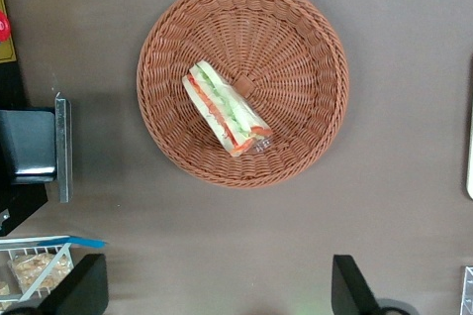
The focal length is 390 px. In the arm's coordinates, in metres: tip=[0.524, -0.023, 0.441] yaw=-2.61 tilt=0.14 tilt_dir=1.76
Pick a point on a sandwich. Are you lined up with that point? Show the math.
Sandwich: at (226, 109)
Where the gripper would land: (254, 88)
Gap right in the picture ≈ -0.035 m
Gap up in the picture ≈ -0.014 m
Picture right, in the arm's axes = (cos(yaw), sin(yaw)) = (cos(-2.61), sin(-2.61)) = (-0.862, -0.507)
Picture up, in the arm's axes = (-sin(yaw), cos(yaw)) = (0.507, -0.862)
Move = gap right × picture right + gap up × picture up = -0.035 × (-0.862, -0.507) + (-0.014) × (0.507, -0.862) = (0.023, 0.030) m
Target = tip + move = (0.524, -0.023) + (0.023, 0.030) = (0.547, 0.007) m
Length of the move = √(0.023² + 0.030²) = 0.038 m
Lined up (within 0.02 m)? 0.038 ≥ 0.02, so no
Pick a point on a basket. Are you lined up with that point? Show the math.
Basket: at (298, 44)
Where the gripper would land: (254, 88)
Gap right in the picture ≈ 0.064 m
Gap up in the picture ≈ 0.065 m
Picture right, in the arm's axes = (cos(yaw), sin(yaw)) = (cos(-2.61), sin(-2.61)) = (-0.862, -0.507)
Picture up, in the arm's axes = (-sin(yaw), cos(yaw)) = (0.507, -0.862)
Move = gap right × picture right + gap up × picture up = 0.064 × (-0.862, -0.507) + 0.065 × (0.507, -0.862) = (-0.022, -0.088) m
Target = tip + move = (0.524, -0.023) + (-0.022, -0.088) = (0.502, -0.111) m
Length of the move = √((-0.022)² + (-0.088)²) = 0.091 m
Lined up (within 0.02 m)? 0.091 ≥ 0.02, so no
